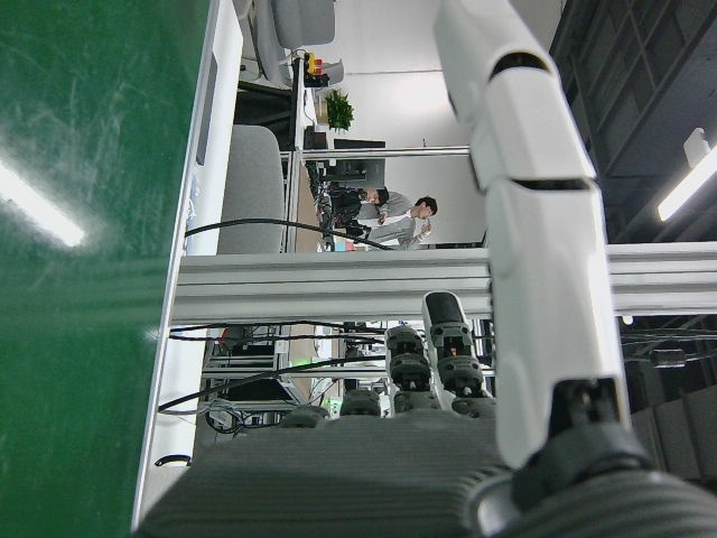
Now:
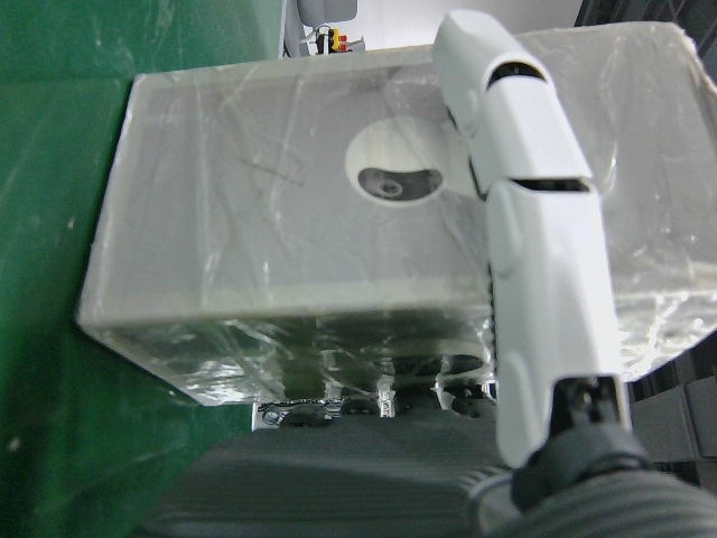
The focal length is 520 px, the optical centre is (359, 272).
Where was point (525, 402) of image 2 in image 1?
on the gripper
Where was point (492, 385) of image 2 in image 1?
hidden
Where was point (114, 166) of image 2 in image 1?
out of view
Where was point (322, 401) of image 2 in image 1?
hidden
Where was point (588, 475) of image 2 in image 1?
on the gripper
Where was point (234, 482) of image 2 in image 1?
on the gripper
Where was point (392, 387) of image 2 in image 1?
hidden
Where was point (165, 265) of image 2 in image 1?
out of view
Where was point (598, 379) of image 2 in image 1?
on the gripper
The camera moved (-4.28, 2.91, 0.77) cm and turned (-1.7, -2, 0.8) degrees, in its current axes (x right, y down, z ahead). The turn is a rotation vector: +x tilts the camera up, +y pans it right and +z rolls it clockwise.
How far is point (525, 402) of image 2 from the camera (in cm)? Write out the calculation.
In image 1: it moves with the camera, so can't triangulate
Depth by eye ≈ 7.2 cm
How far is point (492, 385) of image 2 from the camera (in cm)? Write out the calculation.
In image 1: hidden, so can't triangulate
Depth by eye ≈ 15.5 cm
